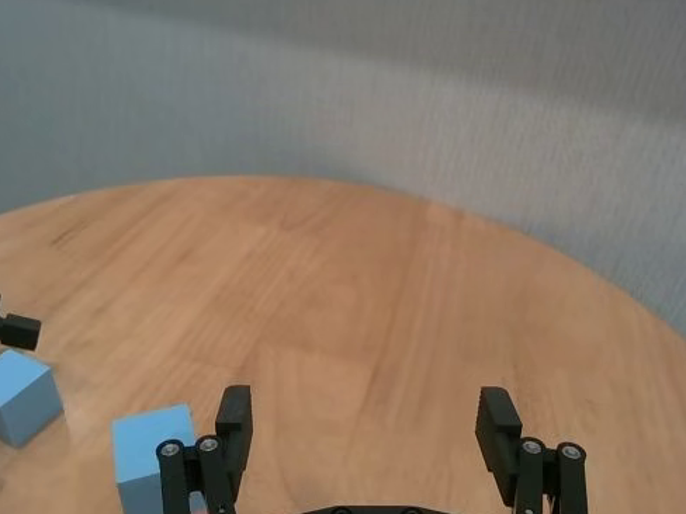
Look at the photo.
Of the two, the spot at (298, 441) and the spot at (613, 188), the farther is the spot at (613, 188).
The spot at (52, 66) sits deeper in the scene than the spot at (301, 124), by 154 mm.
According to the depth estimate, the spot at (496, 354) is 353 mm from the camera.
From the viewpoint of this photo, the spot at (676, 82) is 391 mm away.
